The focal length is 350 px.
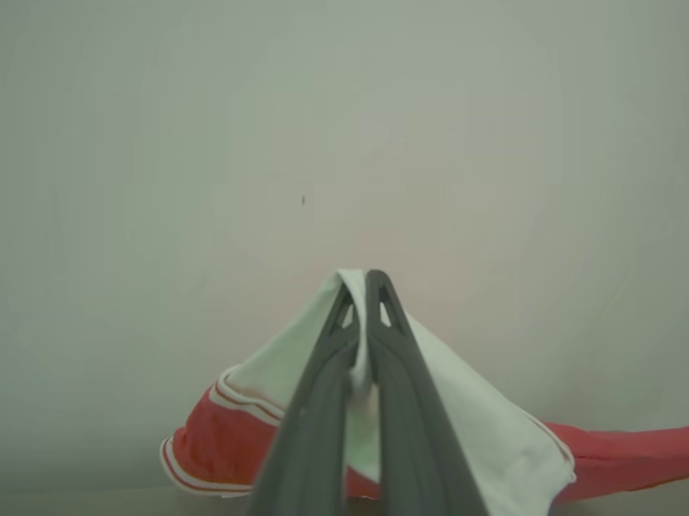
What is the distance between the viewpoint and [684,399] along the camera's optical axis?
2.766 ft

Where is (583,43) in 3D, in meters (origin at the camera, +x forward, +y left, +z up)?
(0.438, -0.311, 0.281)

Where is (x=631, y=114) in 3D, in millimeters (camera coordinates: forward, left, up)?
(499, -432, 218)

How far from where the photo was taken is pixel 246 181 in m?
0.353

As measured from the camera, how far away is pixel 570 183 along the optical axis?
496 mm

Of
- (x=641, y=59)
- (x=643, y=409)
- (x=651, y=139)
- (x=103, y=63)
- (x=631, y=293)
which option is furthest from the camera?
(x=643, y=409)

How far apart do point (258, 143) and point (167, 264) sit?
14.9cm

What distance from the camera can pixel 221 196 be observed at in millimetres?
349

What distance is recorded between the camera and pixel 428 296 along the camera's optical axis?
1.523ft

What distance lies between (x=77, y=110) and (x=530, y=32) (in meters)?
0.482

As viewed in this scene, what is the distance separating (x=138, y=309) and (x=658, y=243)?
835 millimetres

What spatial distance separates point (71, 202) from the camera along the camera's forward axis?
0.311m

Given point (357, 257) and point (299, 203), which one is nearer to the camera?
point (299, 203)

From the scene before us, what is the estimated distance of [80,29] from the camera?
0.925ft

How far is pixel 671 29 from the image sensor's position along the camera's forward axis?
1.576 ft

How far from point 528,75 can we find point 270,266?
0.390m

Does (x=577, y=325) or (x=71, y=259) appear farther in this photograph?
(x=577, y=325)
